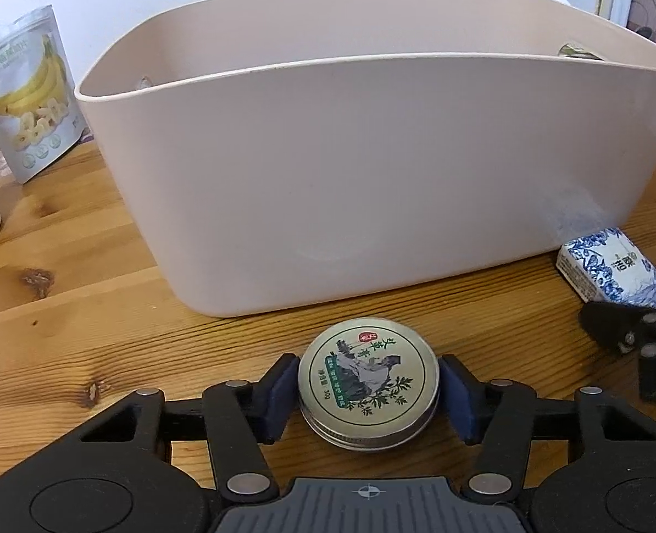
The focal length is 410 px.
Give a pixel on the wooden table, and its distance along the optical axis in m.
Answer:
(69,325), 0.196 m

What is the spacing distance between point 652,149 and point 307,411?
20.0 cm

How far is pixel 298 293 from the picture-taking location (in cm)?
17.5

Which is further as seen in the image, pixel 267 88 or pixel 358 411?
pixel 358 411

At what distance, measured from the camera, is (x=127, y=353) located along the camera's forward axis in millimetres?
182

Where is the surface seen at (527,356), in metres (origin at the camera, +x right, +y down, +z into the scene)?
(0.089, 0.041, 0.166)

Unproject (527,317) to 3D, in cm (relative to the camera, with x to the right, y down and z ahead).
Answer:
(9.5, 2.5, 18.0)

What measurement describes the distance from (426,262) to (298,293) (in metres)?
0.057

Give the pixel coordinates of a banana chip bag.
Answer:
[28, 94]

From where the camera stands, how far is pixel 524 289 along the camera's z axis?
0.631 ft

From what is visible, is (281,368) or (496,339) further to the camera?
(496,339)

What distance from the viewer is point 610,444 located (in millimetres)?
59

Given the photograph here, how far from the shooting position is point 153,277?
0.216 m

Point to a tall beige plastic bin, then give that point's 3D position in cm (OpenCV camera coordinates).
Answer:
[371, 171], at (1.4, -3.1, 12.8)

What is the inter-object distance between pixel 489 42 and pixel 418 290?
9.24 inches

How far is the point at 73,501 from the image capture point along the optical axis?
5.0 cm

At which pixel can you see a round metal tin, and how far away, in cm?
(368, 379), 13.6 cm

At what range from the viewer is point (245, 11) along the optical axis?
244 millimetres

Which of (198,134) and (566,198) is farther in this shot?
(566,198)

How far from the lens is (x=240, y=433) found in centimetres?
8.0

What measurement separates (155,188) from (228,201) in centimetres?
2.5
